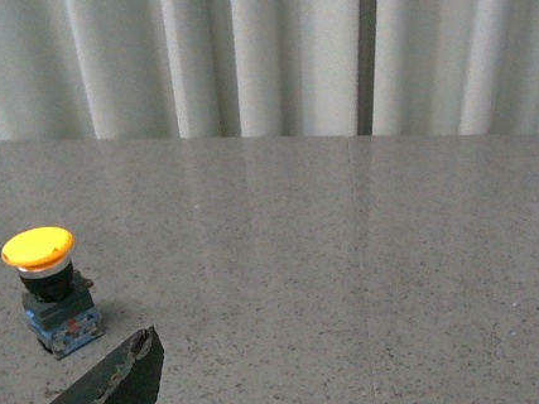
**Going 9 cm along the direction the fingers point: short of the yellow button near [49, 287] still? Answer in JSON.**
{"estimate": true}

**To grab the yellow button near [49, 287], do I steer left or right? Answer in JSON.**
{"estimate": "left"}

